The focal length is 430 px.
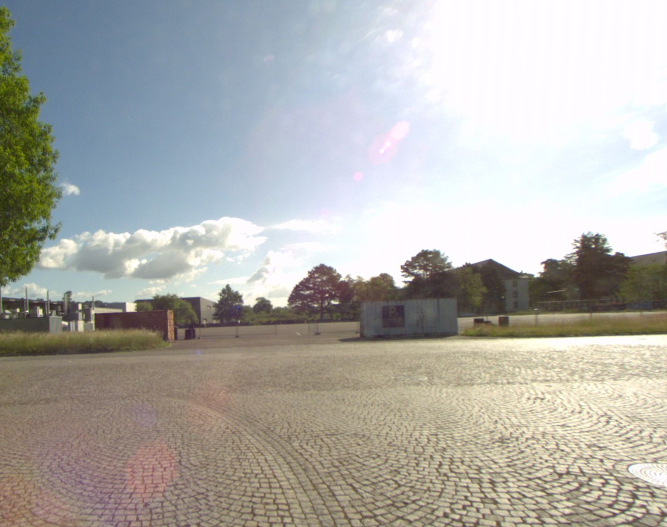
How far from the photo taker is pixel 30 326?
30440 mm

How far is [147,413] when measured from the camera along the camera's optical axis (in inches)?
278

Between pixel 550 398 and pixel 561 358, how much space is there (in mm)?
6942

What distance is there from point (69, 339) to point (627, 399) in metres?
27.5

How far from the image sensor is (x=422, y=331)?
3164cm

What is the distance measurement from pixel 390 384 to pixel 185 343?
2381 centimetres

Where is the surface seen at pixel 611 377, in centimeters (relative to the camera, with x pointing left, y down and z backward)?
(-564, 252, -1070)

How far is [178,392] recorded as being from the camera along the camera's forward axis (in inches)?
365

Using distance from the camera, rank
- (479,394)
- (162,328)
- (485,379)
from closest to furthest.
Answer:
(479,394)
(485,379)
(162,328)

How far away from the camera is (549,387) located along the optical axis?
9.54 m

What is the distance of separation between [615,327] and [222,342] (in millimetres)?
23350

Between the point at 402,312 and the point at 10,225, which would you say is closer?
the point at 10,225

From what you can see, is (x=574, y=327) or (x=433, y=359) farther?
(x=574, y=327)

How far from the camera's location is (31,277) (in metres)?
14.4

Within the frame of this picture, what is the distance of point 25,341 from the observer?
24509 millimetres

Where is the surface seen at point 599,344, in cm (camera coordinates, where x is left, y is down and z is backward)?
(-989, 333, -1965)

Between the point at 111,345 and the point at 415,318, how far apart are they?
67.4 ft

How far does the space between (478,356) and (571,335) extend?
43.4 feet

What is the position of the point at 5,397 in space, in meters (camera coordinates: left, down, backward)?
(7.90, 3.16, -8.65)

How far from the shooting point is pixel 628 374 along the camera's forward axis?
11.1 m

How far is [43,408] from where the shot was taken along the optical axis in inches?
285

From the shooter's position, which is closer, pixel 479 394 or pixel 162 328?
pixel 479 394

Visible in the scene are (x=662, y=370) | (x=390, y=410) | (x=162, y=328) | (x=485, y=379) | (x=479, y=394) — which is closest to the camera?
(x=390, y=410)
